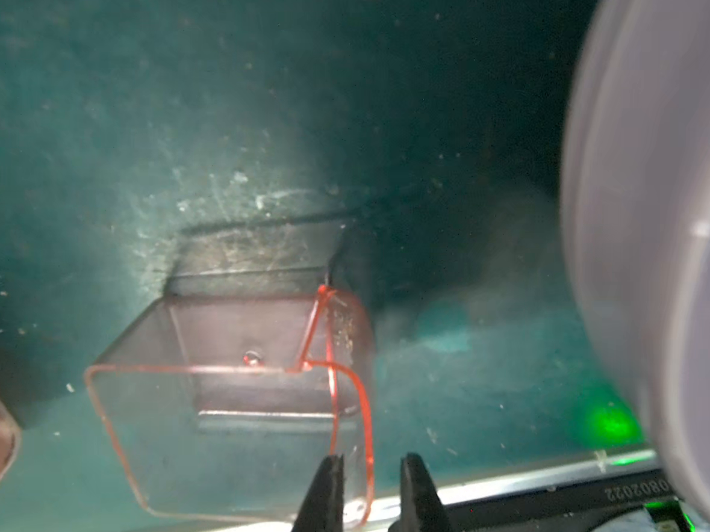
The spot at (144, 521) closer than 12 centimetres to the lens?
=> No.
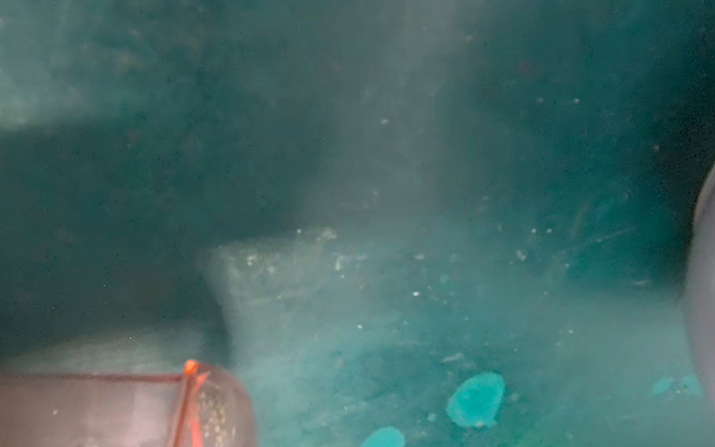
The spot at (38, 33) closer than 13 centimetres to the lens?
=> Yes.
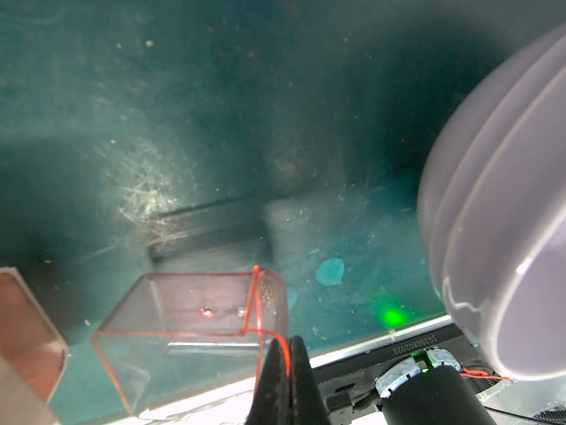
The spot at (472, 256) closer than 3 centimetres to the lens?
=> No.
